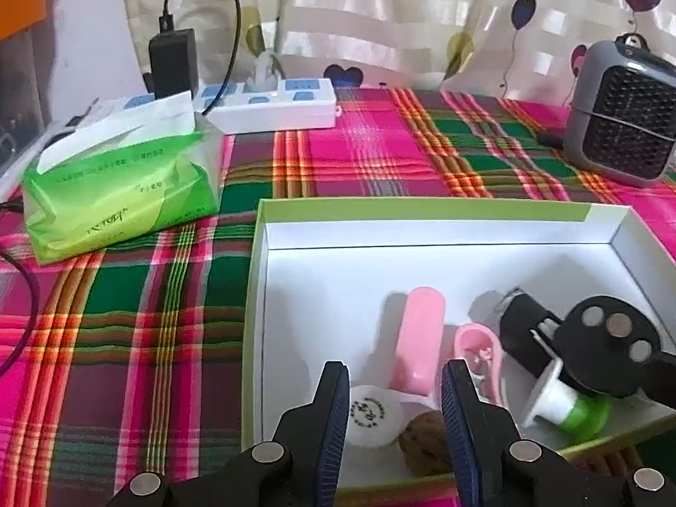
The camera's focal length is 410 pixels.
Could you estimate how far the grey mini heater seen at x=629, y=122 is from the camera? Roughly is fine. Roughly 32 centimeters.
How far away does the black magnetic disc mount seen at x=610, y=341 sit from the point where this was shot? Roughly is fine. Roughly 15 centimeters.
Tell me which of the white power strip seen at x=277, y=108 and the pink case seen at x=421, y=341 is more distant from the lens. Looks like the white power strip.
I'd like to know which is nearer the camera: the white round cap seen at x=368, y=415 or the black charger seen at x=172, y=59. That would be the white round cap.
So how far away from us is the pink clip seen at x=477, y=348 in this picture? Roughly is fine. Roughly 18 centimeters from the viewpoint.
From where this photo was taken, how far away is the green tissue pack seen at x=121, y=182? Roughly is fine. I'd say 21 centimeters.
